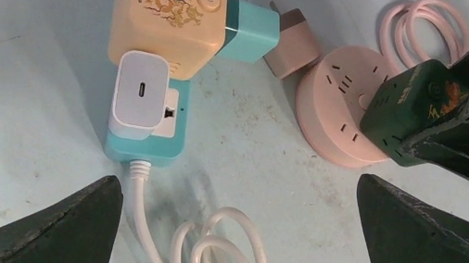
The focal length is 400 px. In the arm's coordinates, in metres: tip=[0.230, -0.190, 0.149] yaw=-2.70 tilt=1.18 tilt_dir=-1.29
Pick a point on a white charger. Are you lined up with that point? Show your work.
White charger: pixel (143, 68)
Spot straight below the gripper: (168, 212)
Gap right in the picture ≈ -0.032 m
Gap up in the picture ≈ 0.071 m
Picture right, in the arm's axes = (cos(yaw), sin(yaw)) = (cos(-2.70), sin(-2.70)) = (-0.904, -0.427)
Picture up, in the arm's axes = (-sin(yaw), cos(yaw)) = (0.427, -0.904)
Move = gap right × picture right + gap up × picture up = -0.032 × (-0.904, -0.427) + 0.071 × (0.427, -0.904) = (0.059, -0.051) m
New position = tip + move = (0.230, -0.190) + (0.059, -0.051) = (0.289, -0.241) m
Length of the move = √(0.059² + (-0.051)²) = 0.078 m
Lined up (within 0.02 m)? 0.078 ≥ 0.02, so no
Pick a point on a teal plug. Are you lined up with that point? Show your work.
Teal plug: pixel (252, 19)
Spot straight below the gripper: (168, 212)
Gap right in the picture ≈ 0.035 m
Gap up in the picture ≈ 0.117 m
Picture right, in the arm's axes = (cos(yaw), sin(yaw)) = (cos(-2.70), sin(-2.70)) = (-0.904, -0.427)
Picture up, in the arm's axes = (-sin(yaw), cos(yaw)) = (0.427, -0.904)
Move = gap right × picture right + gap up × picture up = 0.035 × (-0.904, -0.427) + 0.117 × (0.427, -0.904) = (0.018, -0.121) m
New position = tip + move = (0.230, -0.190) + (0.018, -0.121) = (0.248, -0.311) m
Length of the move = √(0.018² + (-0.121)²) = 0.122 m
Lined up (within 0.02 m)? 0.122 ≥ 0.02, so no
